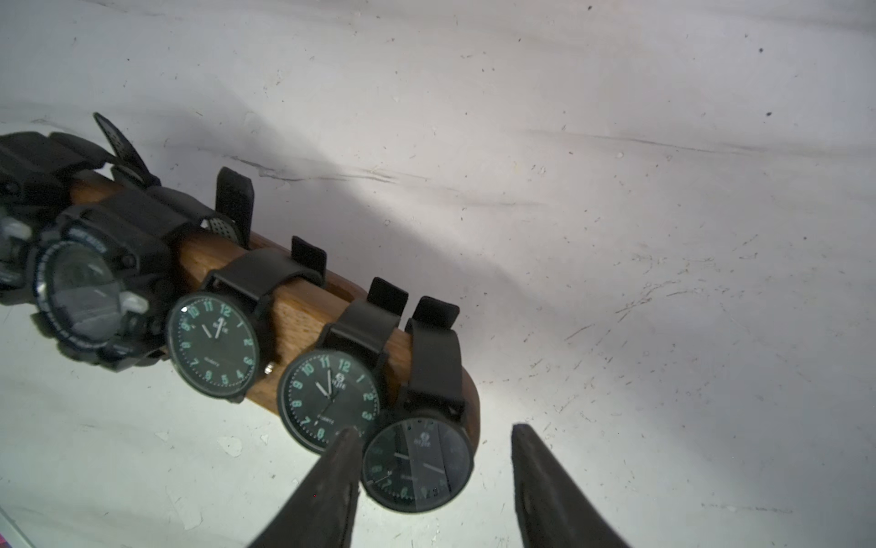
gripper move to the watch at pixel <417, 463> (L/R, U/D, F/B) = 0.6 cm to the left / 1.4 cm down / 0.3 cm forward
